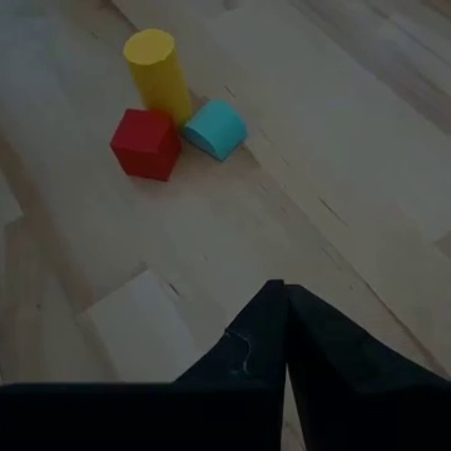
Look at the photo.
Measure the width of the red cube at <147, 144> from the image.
In reality, the red cube at <147, 144> is 4.2 cm wide.
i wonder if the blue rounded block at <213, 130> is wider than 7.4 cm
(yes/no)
no
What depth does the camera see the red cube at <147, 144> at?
The camera is separated from the red cube at <147, 144> by 23.7 cm.
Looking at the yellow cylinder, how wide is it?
Measured across, the yellow cylinder comes to 2.7 cm.
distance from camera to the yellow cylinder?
The camera depth at the yellow cylinder is 22.9 cm.
